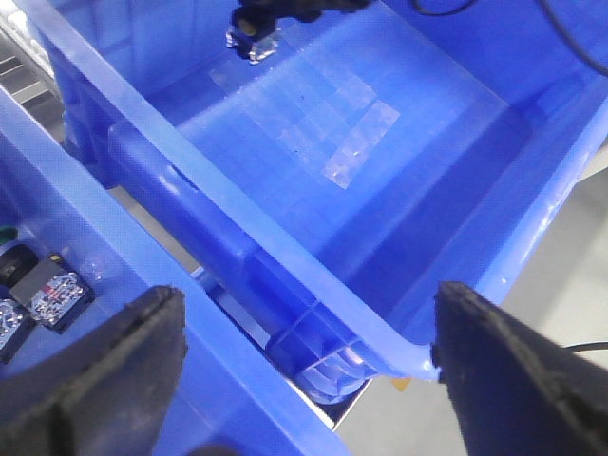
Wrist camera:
Check whether the spot at (389, 265) lies at a greater depth than the spot at (366, 26). Write 1 for yes and 0 for no. 0
what depth is the spot at (94, 286) at
(Unit: inches) Roughly 12.6 in from the viewpoint.
The spot at (503, 412) and the spot at (187, 119): which one is nearer to the camera? The spot at (503, 412), I think.
Distance, the spot at (187, 119) to the spot at (503, 412)? (Unit: inches) Somewhere around 16.7 in.
I want to know how far the spot at (366, 180) is from the camera. (Unit: inches) It's roughly 19.0 in from the lens.
Need depth of the spot at (215, 96) from the camera. (Unit: inches) Roughly 19.2 in from the viewpoint.
